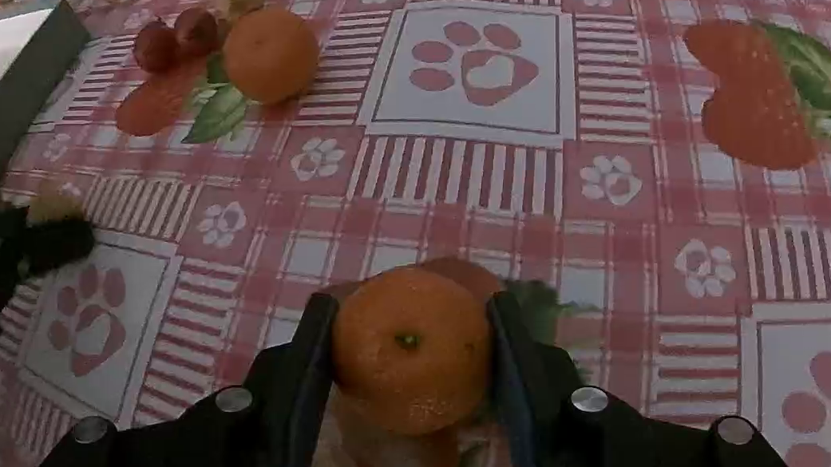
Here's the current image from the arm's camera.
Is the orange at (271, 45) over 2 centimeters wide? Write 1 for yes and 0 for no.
1
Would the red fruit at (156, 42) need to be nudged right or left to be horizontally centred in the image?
right
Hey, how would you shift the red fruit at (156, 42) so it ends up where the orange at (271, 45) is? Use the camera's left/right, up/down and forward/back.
7.1 centimeters right / 1.7 centimeters down / 3.9 centimeters back
